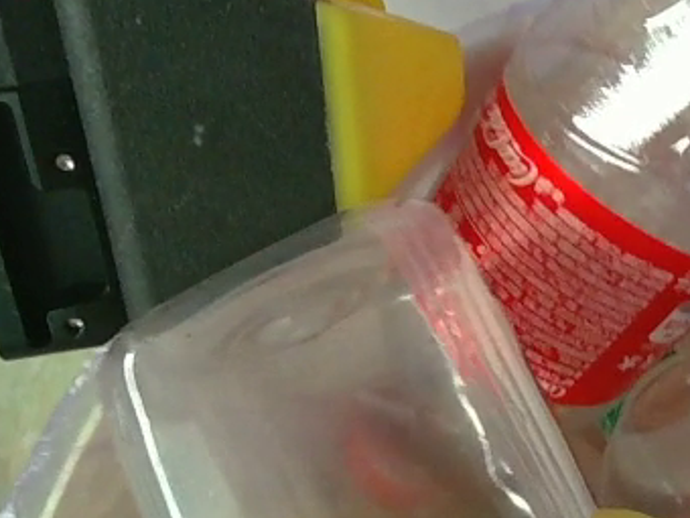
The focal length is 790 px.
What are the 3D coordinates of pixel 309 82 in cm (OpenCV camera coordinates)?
(-0.5, -2.5, 11.3)

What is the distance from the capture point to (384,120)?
122 mm

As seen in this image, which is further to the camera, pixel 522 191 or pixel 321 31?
pixel 522 191

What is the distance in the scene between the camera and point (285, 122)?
115 millimetres

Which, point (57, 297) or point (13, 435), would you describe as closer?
point (57, 297)

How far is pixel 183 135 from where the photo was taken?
0.369 ft

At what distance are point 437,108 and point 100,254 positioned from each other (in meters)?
0.059

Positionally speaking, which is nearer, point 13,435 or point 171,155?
point 171,155

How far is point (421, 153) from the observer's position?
0.432 feet

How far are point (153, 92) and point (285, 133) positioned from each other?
0.061 feet

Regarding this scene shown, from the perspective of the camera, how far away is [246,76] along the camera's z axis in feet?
0.365

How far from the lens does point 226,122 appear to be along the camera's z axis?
0.113 m

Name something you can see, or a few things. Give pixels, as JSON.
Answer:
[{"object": "clear bottle", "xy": [595, 246]}]

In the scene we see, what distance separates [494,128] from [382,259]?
0.033 m

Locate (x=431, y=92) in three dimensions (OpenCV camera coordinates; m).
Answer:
(0.014, -0.028, 0.130)

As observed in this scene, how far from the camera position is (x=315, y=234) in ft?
0.403

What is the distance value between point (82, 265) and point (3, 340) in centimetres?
1.6

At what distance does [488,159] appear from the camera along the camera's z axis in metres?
0.140
